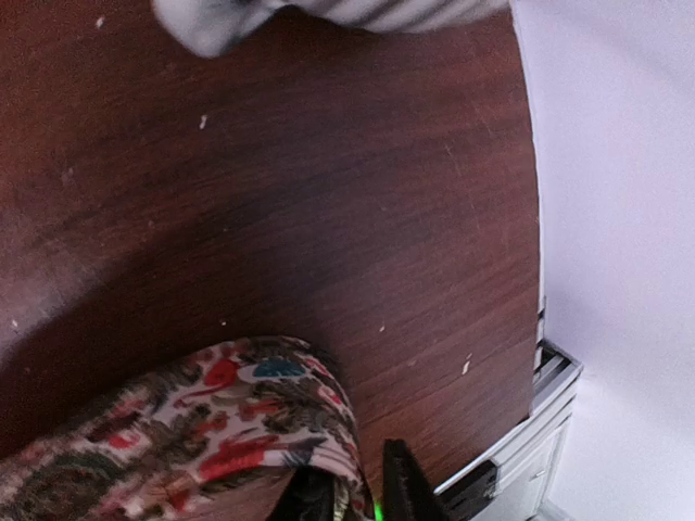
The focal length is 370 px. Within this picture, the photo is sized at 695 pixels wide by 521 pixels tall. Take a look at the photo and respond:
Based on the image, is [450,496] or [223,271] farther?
[223,271]

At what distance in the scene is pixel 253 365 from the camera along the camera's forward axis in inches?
4.43

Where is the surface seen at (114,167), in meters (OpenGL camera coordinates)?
(-0.069, 0.026, -0.090)

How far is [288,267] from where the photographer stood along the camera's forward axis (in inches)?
4.97

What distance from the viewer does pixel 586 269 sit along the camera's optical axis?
0.240 meters

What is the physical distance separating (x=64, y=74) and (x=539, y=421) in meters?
0.368

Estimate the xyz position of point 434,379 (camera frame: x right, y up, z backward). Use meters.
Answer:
(0.043, -0.064, -0.184)

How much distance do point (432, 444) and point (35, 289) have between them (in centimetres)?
21.6

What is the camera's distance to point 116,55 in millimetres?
80

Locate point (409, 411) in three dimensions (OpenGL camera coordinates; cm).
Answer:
(3.0, -8.1, -18.1)

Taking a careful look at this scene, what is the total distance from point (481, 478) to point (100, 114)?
323 millimetres

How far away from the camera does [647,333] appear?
0.207 m

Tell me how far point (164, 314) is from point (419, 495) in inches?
3.64

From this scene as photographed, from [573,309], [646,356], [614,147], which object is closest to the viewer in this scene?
[614,147]

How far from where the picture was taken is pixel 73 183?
0.278 feet

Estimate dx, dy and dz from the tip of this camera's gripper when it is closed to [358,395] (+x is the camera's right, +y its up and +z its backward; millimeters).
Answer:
(1, -8, -68)

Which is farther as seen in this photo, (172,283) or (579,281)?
(579,281)

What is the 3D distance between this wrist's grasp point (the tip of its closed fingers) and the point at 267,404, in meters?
0.029

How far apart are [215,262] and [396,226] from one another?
0.070 metres

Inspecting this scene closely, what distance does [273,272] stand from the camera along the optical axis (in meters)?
0.124

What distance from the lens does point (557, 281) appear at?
26.9 centimetres

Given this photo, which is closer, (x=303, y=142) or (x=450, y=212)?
(x=303, y=142)

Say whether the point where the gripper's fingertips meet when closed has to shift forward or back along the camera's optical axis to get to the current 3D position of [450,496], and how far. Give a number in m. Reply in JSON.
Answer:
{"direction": "back", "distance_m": 0.030}

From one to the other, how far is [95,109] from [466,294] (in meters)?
0.171

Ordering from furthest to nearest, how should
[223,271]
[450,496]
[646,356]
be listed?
[646,356] → [223,271] → [450,496]

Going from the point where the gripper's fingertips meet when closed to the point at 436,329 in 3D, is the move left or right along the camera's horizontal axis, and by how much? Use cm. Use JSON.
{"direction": "right", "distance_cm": 3.8}

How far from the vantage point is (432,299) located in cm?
16.4
